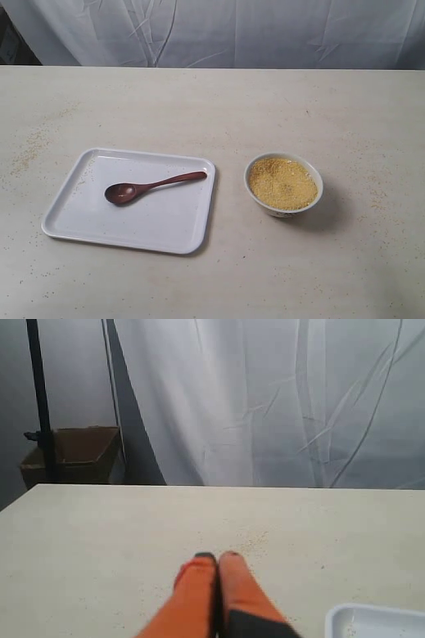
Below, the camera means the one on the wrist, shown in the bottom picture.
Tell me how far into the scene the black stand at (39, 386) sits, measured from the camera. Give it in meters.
0.819 meters.
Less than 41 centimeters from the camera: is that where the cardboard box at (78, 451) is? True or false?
False.
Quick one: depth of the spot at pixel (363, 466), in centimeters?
82.6 centimeters.
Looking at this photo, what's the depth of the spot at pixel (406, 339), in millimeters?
700 millimeters.
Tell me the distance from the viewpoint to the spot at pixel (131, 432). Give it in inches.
40.0 inches.
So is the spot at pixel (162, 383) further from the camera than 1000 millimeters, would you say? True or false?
False.
